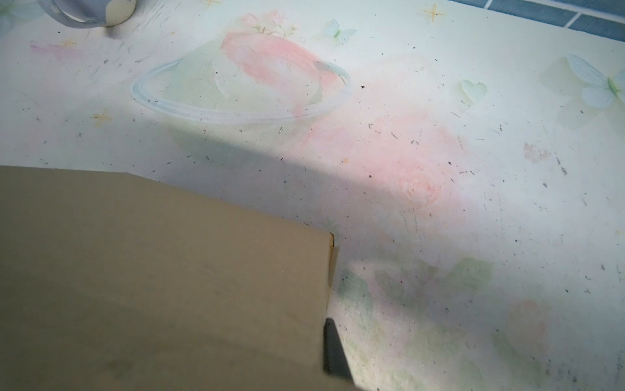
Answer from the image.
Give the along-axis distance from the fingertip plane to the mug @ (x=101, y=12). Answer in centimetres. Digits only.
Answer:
29.9
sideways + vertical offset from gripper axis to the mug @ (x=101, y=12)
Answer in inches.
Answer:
10.8 to the left; 6.5 up
